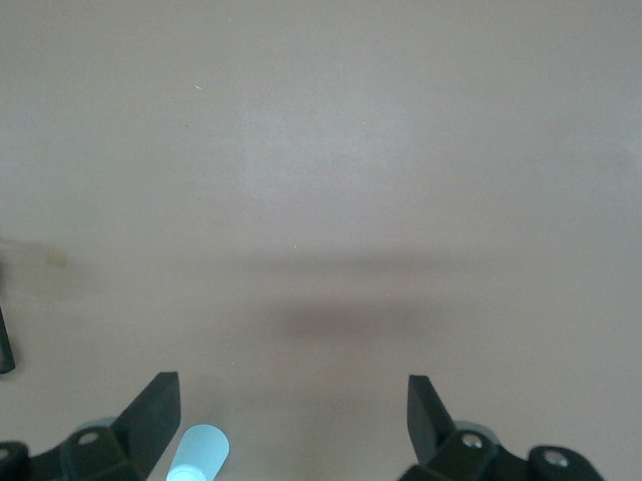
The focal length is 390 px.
What is the distance between the camera and the spot at pixel (111, 91)? (Unit: millimeters) Reply in plain English. -> Close to 538 mm.
how far away is the spot at pixel (484, 372) from the spot at pixel (540, 21)
(Unit: millimeters) Reply in plain English. -> I get 503 mm.
Of the spot at pixel (460, 446) and the spot at pixel (335, 221), which is a longer way from the camera? Reply in plain English. -> The spot at pixel (335, 221).
how far apart the spot at pixel (198, 266) and the spot at pixel (335, 221)
(Unit: millimeters) Reply in plain English. -> approx 211 mm
I need the actual distance from the spot at pixel (111, 91) to the spot at pixel (460, 446), not the on-screen one. (Unit: millimeters) Reply in plain English. -> Best guess: 608 mm.
How far into the scene is the spot at pixel (123, 108), counting from the camera? (Unit: millimeters) Reply in plain English. -> I'd say 541 mm.
How far away does the spot at pixel (198, 266) sit from the point where this was shot? (Unit: millimeters) Reply in plain English. -> Approximately 569 mm.
What distance separates the spot at pixel (540, 21) from the camera? (Unit: millimeters) Reply in plain English. -> Estimated at 519 mm.
